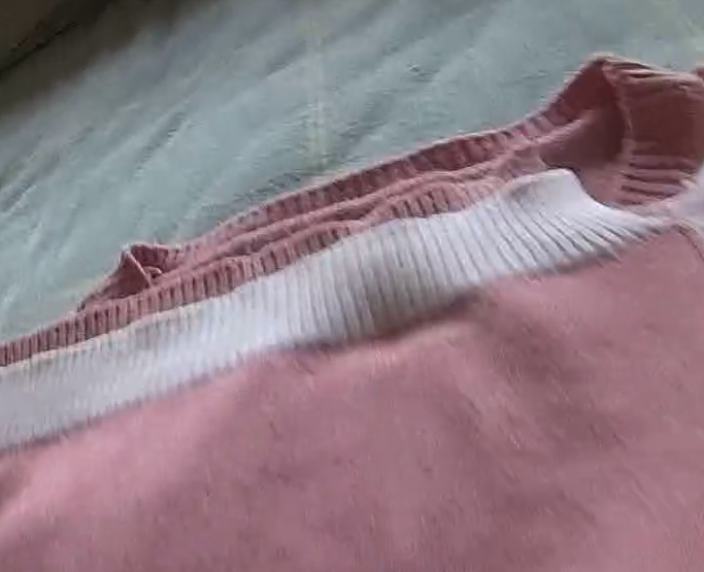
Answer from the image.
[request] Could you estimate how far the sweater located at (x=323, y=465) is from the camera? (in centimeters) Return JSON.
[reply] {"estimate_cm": 18.0}
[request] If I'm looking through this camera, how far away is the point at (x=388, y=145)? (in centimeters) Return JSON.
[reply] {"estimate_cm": 28.9}
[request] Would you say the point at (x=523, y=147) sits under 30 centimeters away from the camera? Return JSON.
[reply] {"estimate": true}
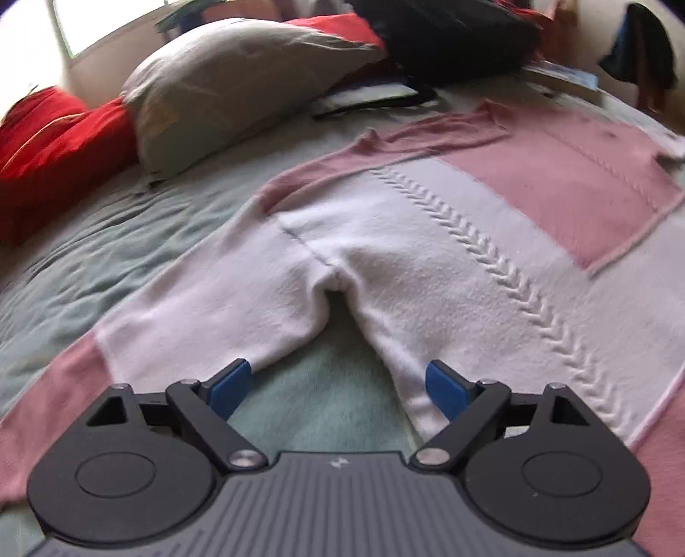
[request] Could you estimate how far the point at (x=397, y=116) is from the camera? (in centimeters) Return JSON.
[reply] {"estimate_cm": 40.0}
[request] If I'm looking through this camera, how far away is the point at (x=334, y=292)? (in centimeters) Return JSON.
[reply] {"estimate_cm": 19.9}
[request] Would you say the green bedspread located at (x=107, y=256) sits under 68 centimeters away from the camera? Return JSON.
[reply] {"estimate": true}
